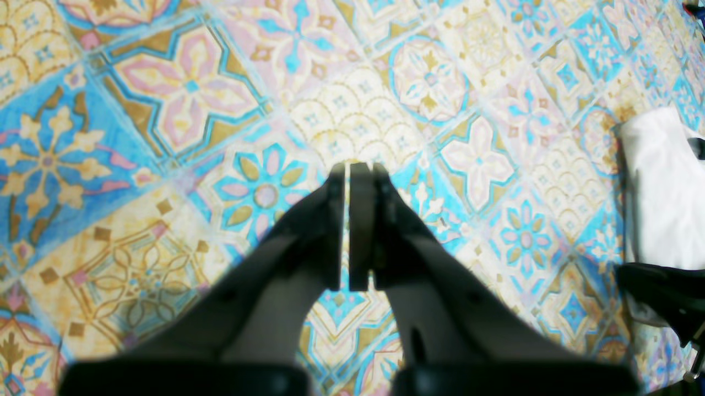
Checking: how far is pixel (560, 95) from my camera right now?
35 cm.
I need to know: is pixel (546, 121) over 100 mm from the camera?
Yes.
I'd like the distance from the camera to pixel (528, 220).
30 cm.
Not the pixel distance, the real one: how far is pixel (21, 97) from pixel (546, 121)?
44 cm.
